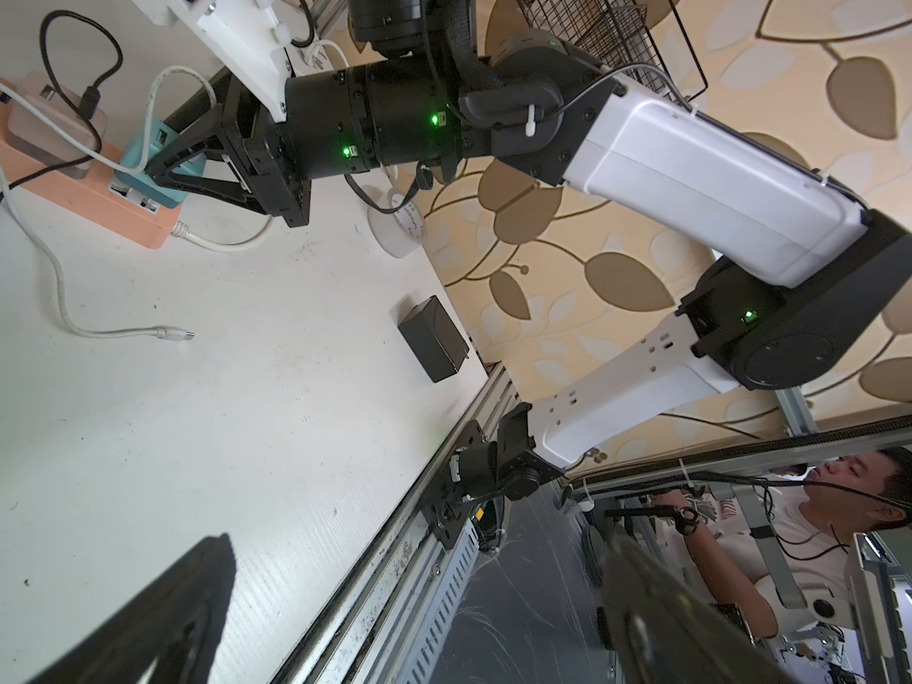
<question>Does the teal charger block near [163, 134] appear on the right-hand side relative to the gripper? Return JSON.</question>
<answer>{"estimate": false}</answer>
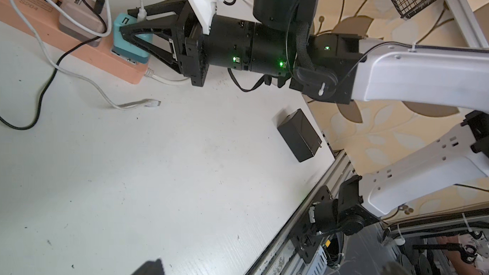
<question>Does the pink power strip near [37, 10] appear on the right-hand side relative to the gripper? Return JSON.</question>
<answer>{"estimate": false}</answer>
